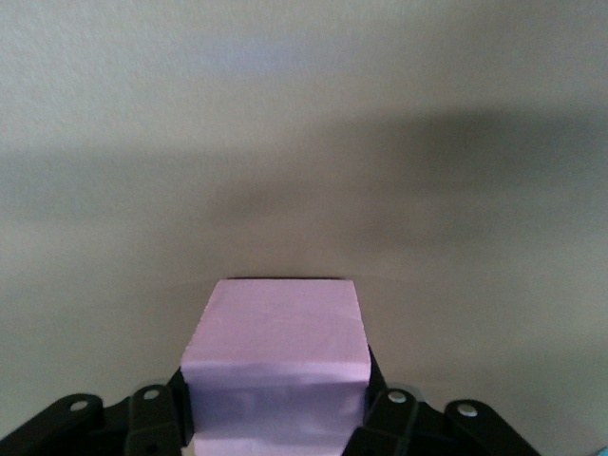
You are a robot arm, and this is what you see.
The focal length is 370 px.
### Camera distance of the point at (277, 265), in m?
Roughly 0.169 metres.

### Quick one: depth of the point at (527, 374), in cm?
Roughly 19.9 centimetres.

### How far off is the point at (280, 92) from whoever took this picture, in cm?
Roughly 14.3 centimetres.

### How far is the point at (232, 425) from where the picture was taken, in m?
Roughly 0.121 metres.

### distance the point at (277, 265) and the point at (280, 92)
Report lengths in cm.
Roughly 7.4 centimetres.

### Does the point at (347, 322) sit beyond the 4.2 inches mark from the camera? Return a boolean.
True

